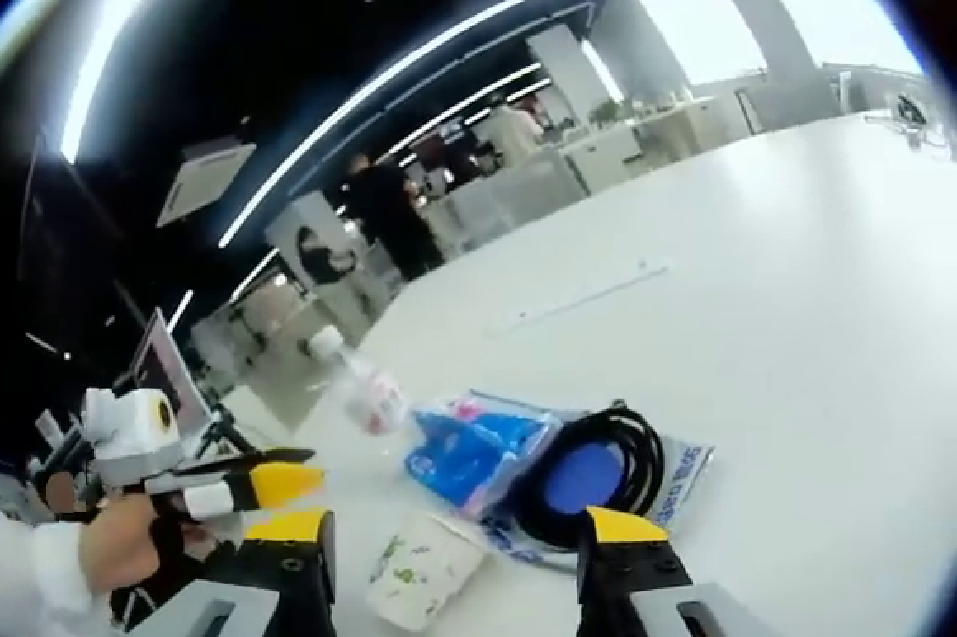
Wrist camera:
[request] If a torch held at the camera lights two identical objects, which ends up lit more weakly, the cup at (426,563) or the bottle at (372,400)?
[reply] The bottle.
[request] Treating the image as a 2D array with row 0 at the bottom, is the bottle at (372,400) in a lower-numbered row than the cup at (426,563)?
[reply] No.
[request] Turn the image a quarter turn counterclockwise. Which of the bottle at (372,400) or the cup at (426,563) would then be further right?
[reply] The cup.
